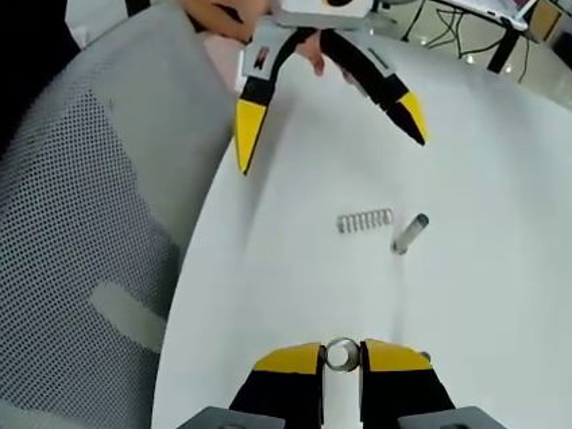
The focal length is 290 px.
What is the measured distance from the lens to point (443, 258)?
244mm

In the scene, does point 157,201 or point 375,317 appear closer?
point 375,317

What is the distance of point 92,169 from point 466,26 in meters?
3.32

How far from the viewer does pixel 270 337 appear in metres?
0.22

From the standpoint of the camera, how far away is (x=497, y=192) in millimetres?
281

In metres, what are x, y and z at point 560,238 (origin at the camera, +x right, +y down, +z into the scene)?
(0.360, 0.031, 0.247)

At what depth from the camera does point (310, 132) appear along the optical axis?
320mm

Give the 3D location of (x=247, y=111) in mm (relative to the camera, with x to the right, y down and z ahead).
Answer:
(-28, -69, 184)

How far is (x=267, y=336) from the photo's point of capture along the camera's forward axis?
0.712 feet

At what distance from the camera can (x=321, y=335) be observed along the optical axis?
21.7 cm

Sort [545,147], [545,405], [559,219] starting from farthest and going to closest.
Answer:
[545,147]
[559,219]
[545,405]

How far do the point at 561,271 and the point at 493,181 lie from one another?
6.10 inches

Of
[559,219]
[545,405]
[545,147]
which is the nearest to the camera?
[545,405]

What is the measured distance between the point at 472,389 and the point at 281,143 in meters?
0.32

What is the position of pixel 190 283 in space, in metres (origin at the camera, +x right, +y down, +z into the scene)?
(-0.086, 0.060, 0.239)

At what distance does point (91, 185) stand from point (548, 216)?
1.670 ft

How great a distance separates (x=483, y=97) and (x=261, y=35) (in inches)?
15.91

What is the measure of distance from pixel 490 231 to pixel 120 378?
0.40m

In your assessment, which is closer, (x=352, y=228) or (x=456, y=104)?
(x=352, y=228)

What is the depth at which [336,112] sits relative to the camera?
33.8 cm

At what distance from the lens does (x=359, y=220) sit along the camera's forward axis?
26.5cm

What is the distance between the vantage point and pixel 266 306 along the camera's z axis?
0.23 m

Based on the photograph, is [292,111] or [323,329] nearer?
[323,329]
